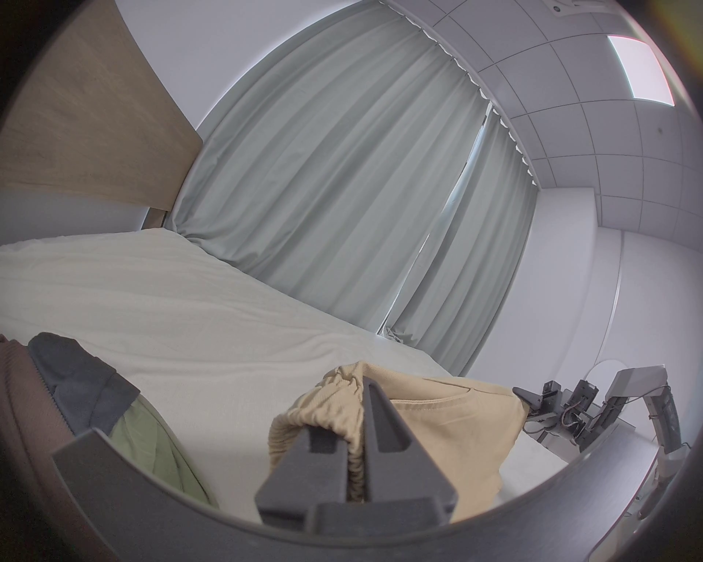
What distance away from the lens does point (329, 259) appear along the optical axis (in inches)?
42.21

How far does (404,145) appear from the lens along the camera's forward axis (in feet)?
3.44

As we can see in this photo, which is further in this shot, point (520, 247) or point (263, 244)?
point (520, 247)

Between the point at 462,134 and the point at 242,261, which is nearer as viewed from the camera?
the point at 242,261

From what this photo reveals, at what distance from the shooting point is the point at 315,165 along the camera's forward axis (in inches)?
35.77

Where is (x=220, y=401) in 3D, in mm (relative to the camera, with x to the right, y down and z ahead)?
(-191, 176, 215)

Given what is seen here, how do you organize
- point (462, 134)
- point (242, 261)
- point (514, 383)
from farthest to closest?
1. point (514, 383)
2. point (462, 134)
3. point (242, 261)

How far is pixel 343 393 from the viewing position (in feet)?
0.23

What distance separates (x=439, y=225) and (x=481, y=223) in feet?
1.59

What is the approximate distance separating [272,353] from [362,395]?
1.354 feet

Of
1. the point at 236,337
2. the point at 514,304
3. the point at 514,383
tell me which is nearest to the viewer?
the point at 236,337

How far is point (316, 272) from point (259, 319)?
56.3 cm

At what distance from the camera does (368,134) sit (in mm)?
971

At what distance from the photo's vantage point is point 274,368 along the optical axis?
1.207 feet

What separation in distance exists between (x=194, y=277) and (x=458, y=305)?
1789 mm

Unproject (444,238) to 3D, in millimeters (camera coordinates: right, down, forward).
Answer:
(700, -323, 1319)

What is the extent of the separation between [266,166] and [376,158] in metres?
0.62

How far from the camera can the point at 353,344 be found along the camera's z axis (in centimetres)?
82.2

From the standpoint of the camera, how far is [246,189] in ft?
2.70

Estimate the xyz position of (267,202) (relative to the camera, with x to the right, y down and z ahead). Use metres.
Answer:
(-0.429, -0.403, 0.879)

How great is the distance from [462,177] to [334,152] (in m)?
1.04

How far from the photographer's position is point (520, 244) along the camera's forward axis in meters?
1.70
